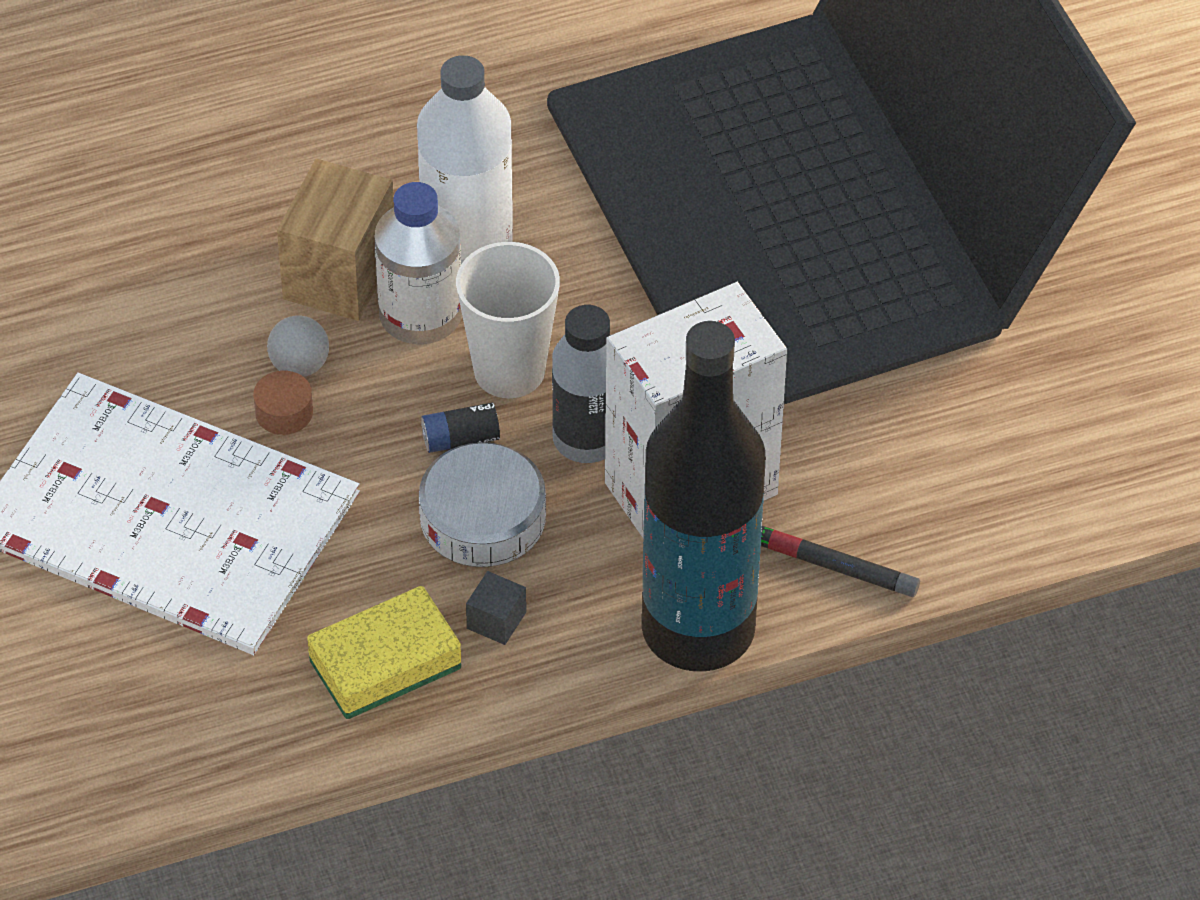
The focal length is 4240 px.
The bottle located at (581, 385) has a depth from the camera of 9.3 feet.
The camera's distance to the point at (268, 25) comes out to 10.3 feet.
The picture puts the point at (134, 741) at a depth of 9.1 feet.
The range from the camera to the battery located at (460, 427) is 9.5 feet.
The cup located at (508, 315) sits 9.6 feet from the camera.
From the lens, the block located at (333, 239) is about 9.6 feet away.
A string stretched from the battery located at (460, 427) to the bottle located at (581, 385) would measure 0.3 feet.
